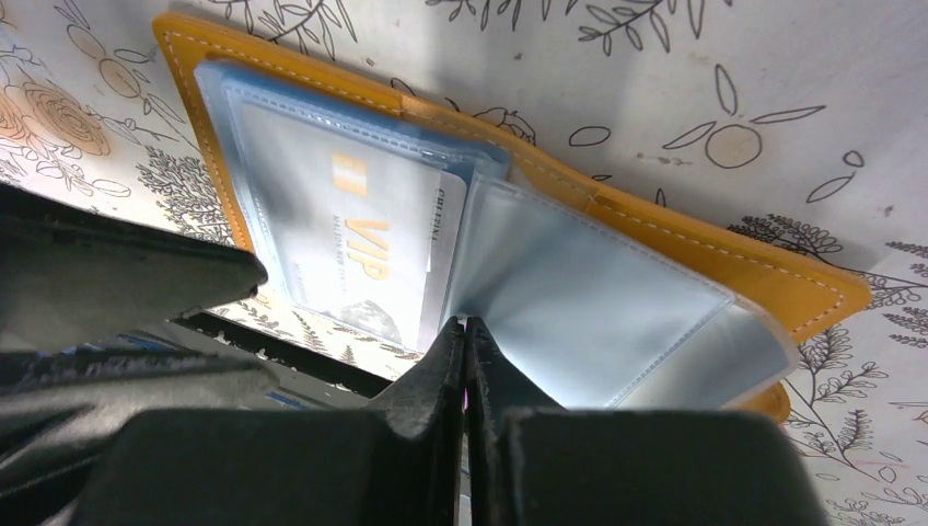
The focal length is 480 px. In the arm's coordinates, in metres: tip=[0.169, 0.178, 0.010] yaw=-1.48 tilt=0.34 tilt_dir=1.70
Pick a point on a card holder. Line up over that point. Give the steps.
Card holder: at (807, 293)
Where the gripper would land: (474, 306)
Error right in the image ≈ 0.075 m
Error up in the image ≈ 0.048 m
Image right, in the arm's axes = (cos(yaw), sin(yaw)) = (cos(-1.48), sin(-1.48)) = (0.091, -0.996)
Image up, in the arm's axes = (-sin(yaw), cos(yaw)) = (0.996, 0.091)
Move = error right * image right + error up * image up = 0.075 * (0.091, -0.996) + 0.048 * (0.996, 0.091) = (0.055, -0.070) m
Target = tip + move = (0.169, 0.178) + (0.055, -0.070) = (0.224, 0.108) m
Distance to move = sqrt(0.055^2 + (-0.070)^2) = 0.089 m
Lined up before the move (within 0.02 m)? 0.089 >= 0.02, so no
